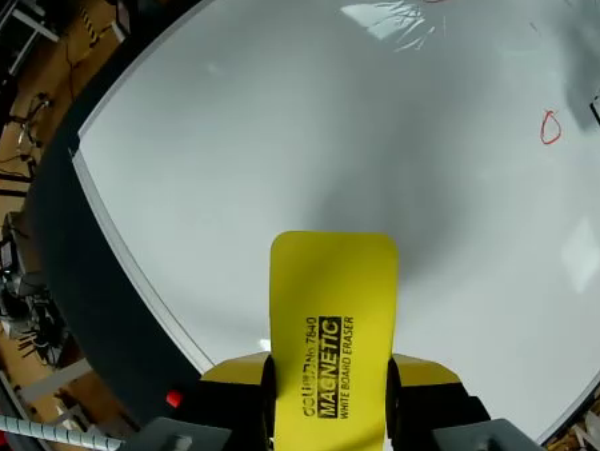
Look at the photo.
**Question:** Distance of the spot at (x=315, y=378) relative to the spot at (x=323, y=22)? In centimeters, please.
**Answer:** 24.5 cm

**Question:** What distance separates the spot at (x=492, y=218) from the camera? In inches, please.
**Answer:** 6.5 in

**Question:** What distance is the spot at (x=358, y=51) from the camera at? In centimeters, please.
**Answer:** 18.4 cm

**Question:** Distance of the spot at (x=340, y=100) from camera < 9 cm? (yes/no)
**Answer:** no

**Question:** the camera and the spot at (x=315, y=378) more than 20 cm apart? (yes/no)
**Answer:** no

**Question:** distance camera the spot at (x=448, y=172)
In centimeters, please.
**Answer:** 17.2 cm

